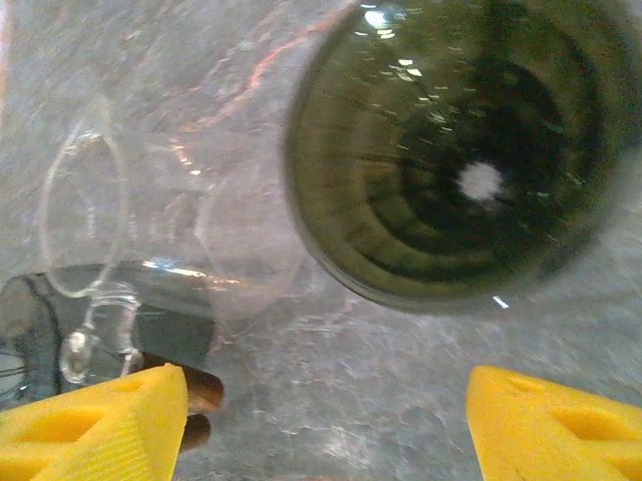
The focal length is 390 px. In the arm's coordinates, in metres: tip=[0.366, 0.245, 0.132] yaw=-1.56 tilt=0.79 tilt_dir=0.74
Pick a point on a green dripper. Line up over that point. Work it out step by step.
Green dripper: pixel (451, 150)
Spot straight below the gripper: (458, 332)
Gap right in the picture ≈ 0.006 m
Gap up in the picture ≈ 0.081 m
Picture right, in the arm's axes = (cos(yaw), sin(yaw)) = (cos(-1.56), sin(-1.56)) = (0.011, -1.000)
Picture up, in the arm's axes = (-sin(yaw), cos(yaw)) = (1.000, 0.011)
Move = gap right × picture right + gap up × picture up = 0.006 × (0.011, -1.000) + 0.081 × (1.000, 0.011) = (0.081, -0.005) m
Goal = tip + move = (0.366, 0.245) + (0.081, -0.005) = (0.447, 0.240) m
Distance to move = √(0.081² + (-0.005)²) = 0.081 m
Lined up already (within 0.02 m)? 0.081 ≥ 0.02, so no
